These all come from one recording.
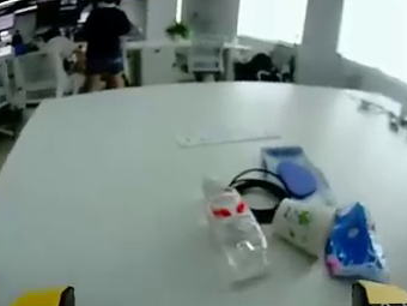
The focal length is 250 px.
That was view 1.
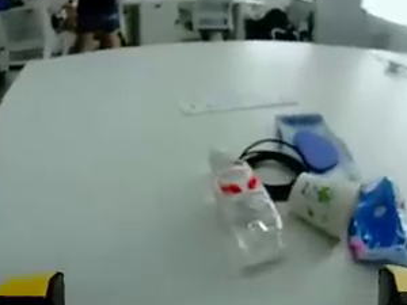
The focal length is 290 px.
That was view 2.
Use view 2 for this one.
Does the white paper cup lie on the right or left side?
right
